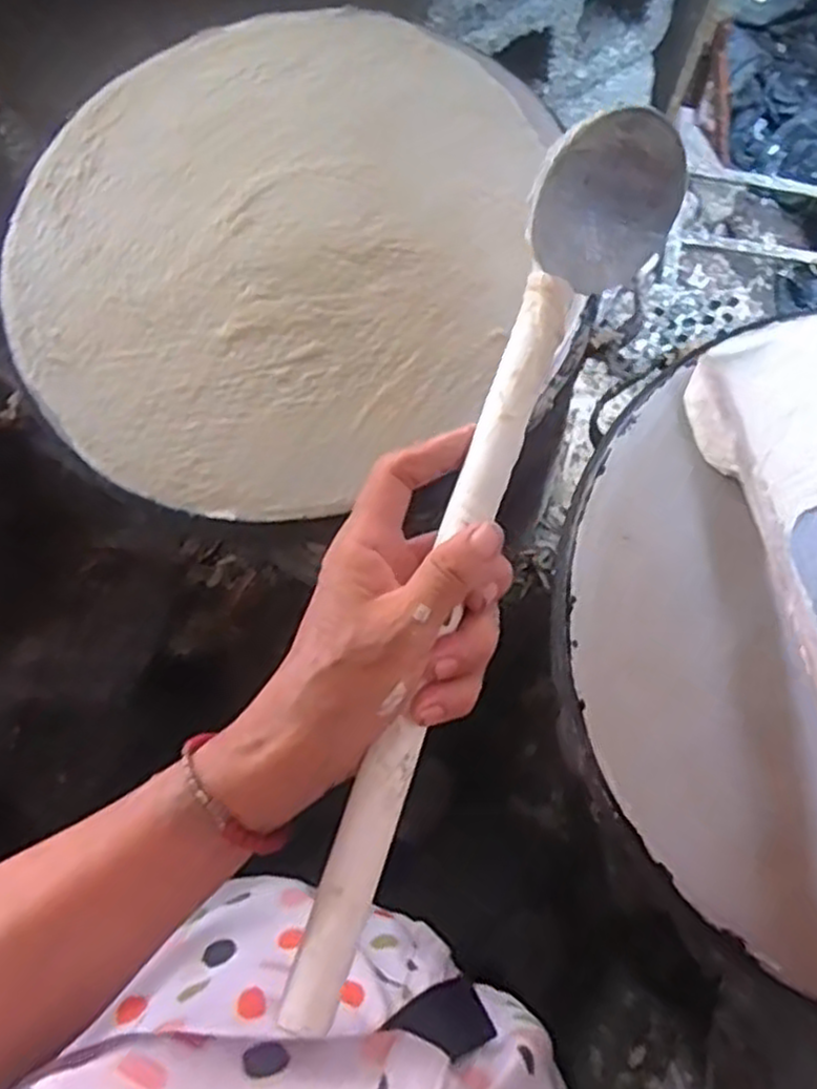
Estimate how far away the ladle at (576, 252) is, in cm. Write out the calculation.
Opposite edges: (665, 115), (277, 1020)
Physical size: about 41.9 cm
Size in pixels = sqrt((665 - 277)^2 + (1020 - 115)^2) = 985 px
Focal length: about 780 px
Depth = focal length * physical size / size in pixels = 780 * 41.9 / 985 = 33.2 cm
